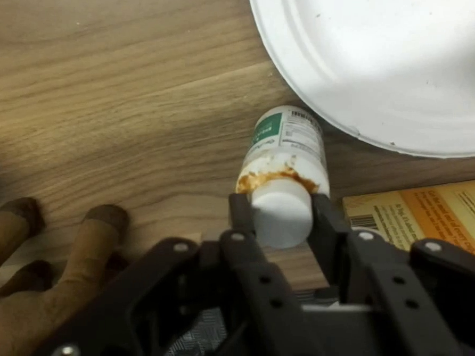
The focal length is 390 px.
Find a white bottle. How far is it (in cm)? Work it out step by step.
Location: (284, 173)
Opposite edges: (243, 164), (328, 191)
Size in the image = √((328 - 243)² + (191 - 164)²) = 89 px
Actual size ≈ 4.0 cm
Depth = focal length · actual size / size in the image = 390 · 4.0 / 89 = 17.5 cm
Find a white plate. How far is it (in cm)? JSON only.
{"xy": [404, 53], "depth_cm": 21.2}
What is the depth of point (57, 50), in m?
0.242
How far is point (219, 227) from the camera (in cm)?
28.2
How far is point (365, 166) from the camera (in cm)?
24.5
